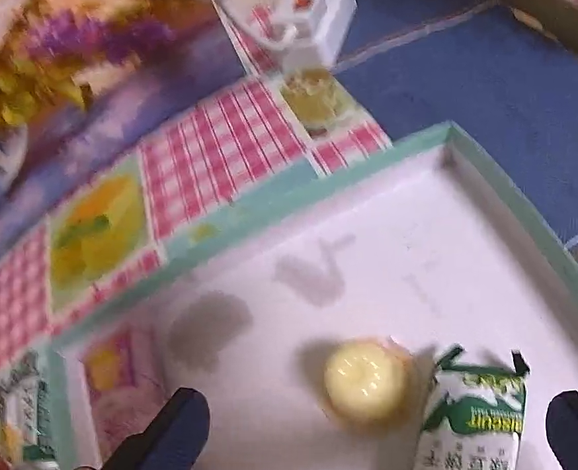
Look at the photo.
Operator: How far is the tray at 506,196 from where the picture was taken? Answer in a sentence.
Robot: Looking through the camera, the tray at 506,196 is about 18.4cm away.
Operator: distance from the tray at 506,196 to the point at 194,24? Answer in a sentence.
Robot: The actual distance between the tray at 506,196 and the point at 194,24 is close to 28.0cm.
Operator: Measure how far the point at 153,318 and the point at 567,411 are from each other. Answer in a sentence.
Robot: Going straight from the point at 153,318 to the point at 567,411 covers 22.7cm.
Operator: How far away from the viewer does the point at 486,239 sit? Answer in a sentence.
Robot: The image puts the point at 486,239 at a depth of 19.6cm.
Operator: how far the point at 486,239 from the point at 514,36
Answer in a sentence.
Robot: The actual distance between the point at 486,239 and the point at 514,36 is close to 20.8cm.
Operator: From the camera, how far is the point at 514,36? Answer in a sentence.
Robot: The z-distance from the camera to the point at 514,36 is 27.6cm.
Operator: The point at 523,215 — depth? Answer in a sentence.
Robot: The distance between the lens and the point at 523,215 is 17.4cm.
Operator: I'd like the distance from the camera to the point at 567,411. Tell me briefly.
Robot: The camera is separated from the point at 567,411 by 7.6cm.
